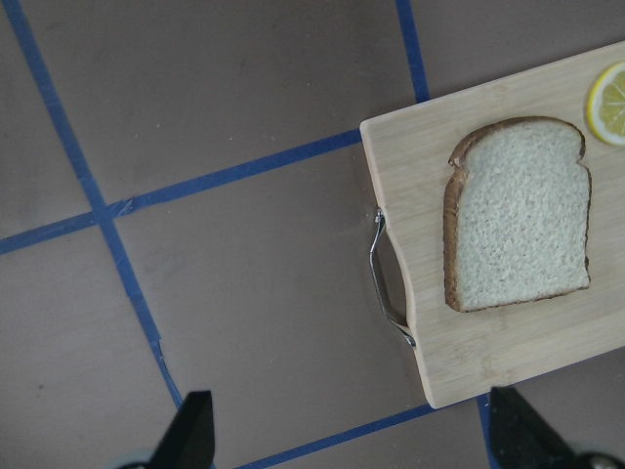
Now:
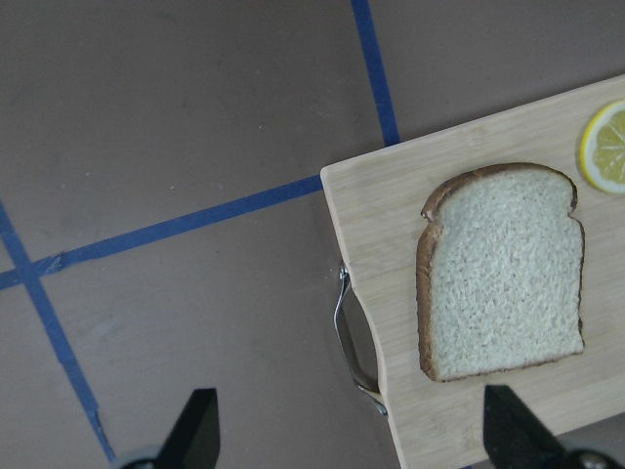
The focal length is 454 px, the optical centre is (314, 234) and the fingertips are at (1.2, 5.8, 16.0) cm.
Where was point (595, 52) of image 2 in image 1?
[601, 20]
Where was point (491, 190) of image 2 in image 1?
[511, 139]
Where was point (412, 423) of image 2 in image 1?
[437, 353]
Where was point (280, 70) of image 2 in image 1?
[327, 34]
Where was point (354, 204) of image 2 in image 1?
[390, 153]
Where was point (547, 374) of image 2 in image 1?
[556, 310]
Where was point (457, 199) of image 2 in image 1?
[481, 147]
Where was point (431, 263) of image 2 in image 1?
[457, 204]
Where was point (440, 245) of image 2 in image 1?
[466, 188]
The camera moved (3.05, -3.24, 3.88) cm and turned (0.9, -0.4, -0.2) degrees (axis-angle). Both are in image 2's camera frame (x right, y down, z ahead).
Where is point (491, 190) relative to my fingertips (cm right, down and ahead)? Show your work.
Match in image 1: (511, 139)
Lens distortion: small
Without the rotation = (511, 139) rotated by (-0.9, 0.4, 0.2) degrees = (514, 147)
Shift in y = 147 − 190 = -43 px
Pixels from centre = 147 − 234 = -87 px
Depth = (focal length × move down − pixels from centre × move ahead) / shift = (454 × (-3.24) − (-87) × 3.88) / (-43) = (-1470.96 − (-337.56)) / (-43) = -1133.4 / (-43) = 26.4 cm
Right of the camera = (x − centre x) × depth / focal length = (491 − 314) × 26.4 / 454 = 10.3 cm
Down from the camera = (y − centre y) × depth / focal length = (190 − 234) × 26.4 / 454 = -2.6 cm
Offset = (right, down, depth) − fingertips = (10.3, -2.6, 26.4) − (1.2, 5.8, 16.0) = (9.1, -8.4, 10.4) cm
Between the fingers? no
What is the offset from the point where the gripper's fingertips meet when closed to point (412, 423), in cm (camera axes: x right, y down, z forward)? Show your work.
Match in image 1: (437, 353)
Lens distortion: small
Without the rotation = (437, 353) rotated by (-0.9, 0.4, 0.2) degrees = (441, 361)
Shift in y = 361 − 423 = -62 px
Pixels from centre = 361 − 234 = 127 px
Depth = (focal length × move down − pixels from centre × move ahead) / shift = (454 × (-3.24) − 127 × 3.88) / (-62) = (-1470.96 − 492.76) / (-62) = -1963.72 / (-62) = 31.7 cm
Right of the camera = (x − centre x) × depth / focal length = (412 − 314) × 31.7 / 454 = 6.8 cm
Down from the camera = (y − centre y) × depth / focal length = (423 − 234) × 31.7 / 454 = 13.2 cm
Offset = (right, down, depth) − fingertips = (6.8, 13.2, 31.7) − (1.2, 5.8, 16.0) = (5.6, 7.4, 15.7) cm
Between the fingers? no
